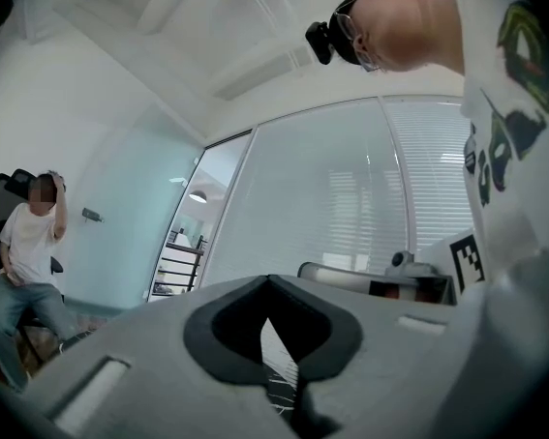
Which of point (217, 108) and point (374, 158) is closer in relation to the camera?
point (374, 158)

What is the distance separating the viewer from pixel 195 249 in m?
2.212

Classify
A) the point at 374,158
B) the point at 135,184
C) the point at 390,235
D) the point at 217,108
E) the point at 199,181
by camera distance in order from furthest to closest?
the point at 199,181 → the point at 217,108 → the point at 135,184 → the point at 374,158 → the point at 390,235

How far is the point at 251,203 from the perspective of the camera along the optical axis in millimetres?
976

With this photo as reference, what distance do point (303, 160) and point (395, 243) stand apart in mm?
692

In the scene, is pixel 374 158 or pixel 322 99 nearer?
pixel 374 158

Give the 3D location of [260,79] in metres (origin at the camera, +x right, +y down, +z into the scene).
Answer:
(-0.188, -2.141, 1.667)

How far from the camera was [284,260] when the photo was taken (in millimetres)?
741

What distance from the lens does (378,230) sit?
57.6 centimetres

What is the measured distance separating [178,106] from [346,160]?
2207 mm

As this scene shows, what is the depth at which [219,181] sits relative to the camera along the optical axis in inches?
91.47

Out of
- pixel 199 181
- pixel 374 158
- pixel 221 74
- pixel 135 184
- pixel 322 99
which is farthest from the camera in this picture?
pixel 199 181

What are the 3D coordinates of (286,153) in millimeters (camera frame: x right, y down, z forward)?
(86, -474, 980)

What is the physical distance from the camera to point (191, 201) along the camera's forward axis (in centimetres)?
269.4

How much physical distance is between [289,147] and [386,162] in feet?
2.095

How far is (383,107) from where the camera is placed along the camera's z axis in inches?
27.69

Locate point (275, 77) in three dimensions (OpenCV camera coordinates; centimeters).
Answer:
(3.8, -212.3, 162.5)

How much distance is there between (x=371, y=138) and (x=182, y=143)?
6.647ft

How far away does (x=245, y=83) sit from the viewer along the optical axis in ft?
5.700

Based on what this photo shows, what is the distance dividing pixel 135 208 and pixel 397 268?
196.7cm

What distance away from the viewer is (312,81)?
1.163m

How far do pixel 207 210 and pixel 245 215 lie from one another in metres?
1.925
